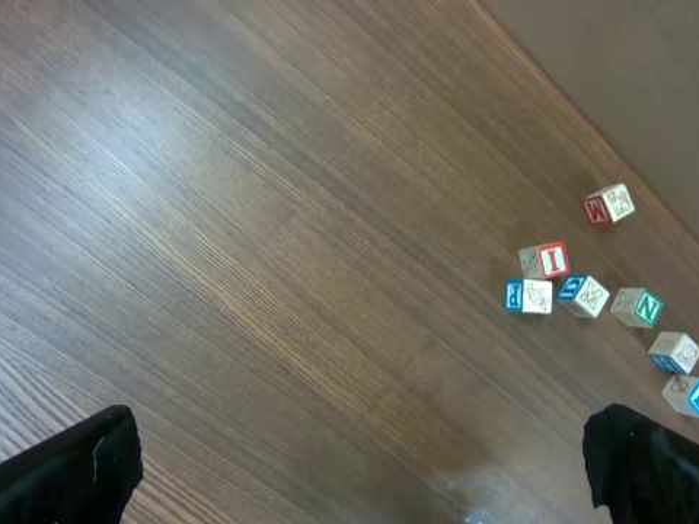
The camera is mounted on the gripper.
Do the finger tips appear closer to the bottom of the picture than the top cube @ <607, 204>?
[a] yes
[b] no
a
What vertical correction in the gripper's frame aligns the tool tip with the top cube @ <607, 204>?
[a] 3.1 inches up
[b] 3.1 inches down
b
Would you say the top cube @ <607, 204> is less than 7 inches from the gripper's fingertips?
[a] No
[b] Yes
a
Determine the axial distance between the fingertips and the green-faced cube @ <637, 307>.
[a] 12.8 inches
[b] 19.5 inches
a
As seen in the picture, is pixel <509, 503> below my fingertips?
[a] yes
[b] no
a
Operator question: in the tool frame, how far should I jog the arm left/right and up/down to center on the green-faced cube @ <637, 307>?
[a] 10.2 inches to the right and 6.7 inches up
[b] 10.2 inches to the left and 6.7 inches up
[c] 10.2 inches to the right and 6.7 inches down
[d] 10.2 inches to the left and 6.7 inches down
c
